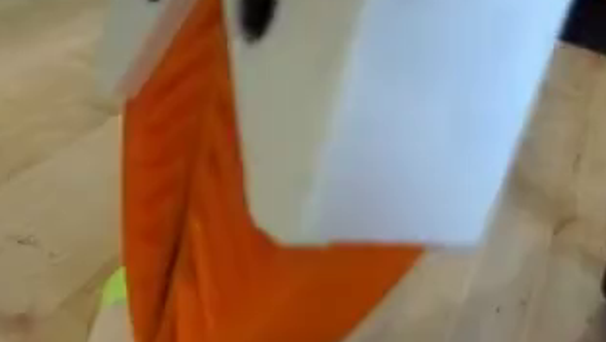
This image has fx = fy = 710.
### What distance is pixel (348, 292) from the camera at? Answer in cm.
approximately 8.5 centimeters

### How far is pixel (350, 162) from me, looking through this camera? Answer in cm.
approximately 6.1 centimeters

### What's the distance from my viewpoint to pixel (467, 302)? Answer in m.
approximately 0.430 meters

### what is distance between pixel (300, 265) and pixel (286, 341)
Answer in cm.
approximately 1.8 centimeters

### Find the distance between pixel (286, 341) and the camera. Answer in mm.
approximately 89 millimeters

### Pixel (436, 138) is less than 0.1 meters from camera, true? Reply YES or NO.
YES

